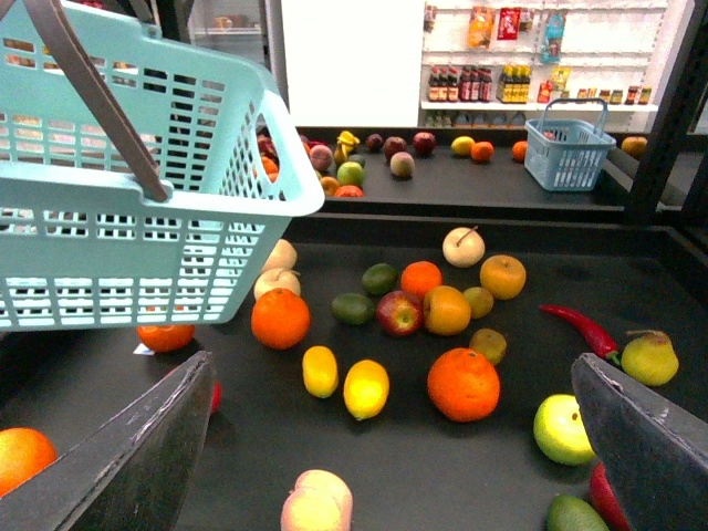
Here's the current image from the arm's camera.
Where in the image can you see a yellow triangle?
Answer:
No yellow triangle in this image
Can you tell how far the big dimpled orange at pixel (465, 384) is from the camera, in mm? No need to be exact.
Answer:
Approximately 583 millimetres
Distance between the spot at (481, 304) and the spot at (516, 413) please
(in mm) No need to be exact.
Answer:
Approximately 232 millimetres
